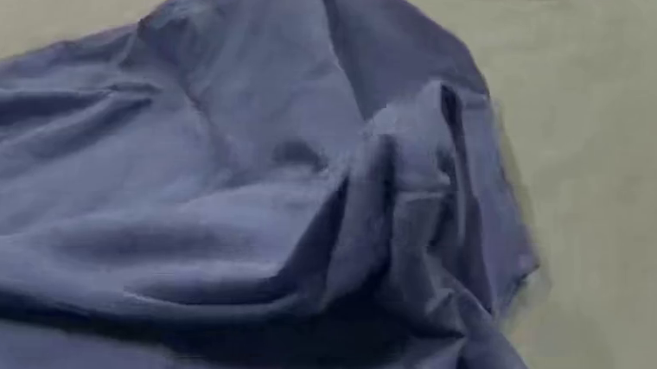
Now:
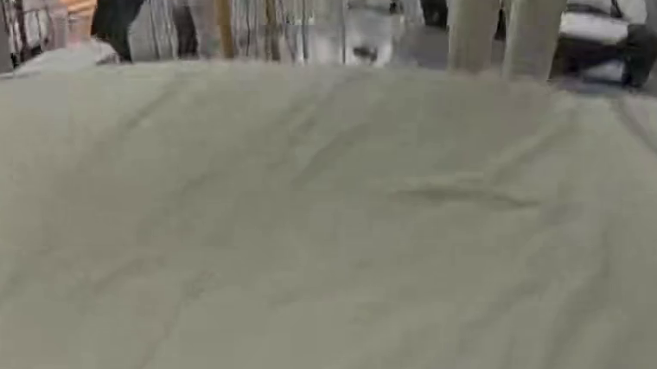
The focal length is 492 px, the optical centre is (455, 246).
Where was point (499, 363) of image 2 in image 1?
[510, 88]
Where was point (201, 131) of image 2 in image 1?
out of view
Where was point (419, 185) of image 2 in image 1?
out of view
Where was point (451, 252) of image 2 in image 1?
[454, 16]
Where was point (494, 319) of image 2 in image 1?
[503, 59]
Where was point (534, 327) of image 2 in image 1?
[548, 69]
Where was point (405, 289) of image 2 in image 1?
hidden
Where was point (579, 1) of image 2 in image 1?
out of view
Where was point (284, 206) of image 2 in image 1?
out of view
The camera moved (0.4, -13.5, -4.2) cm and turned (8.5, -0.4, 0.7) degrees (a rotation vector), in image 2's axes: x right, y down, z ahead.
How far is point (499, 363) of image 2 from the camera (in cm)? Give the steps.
Same point in image 1: (510, 88)
Lens distortion: too large to triangulate
Estimated depth ≈ 33.9 cm
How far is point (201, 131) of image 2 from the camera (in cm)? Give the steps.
Same point in image 1: out of view, so can't triangulate
Estimated depth ≈ 59.2 cm
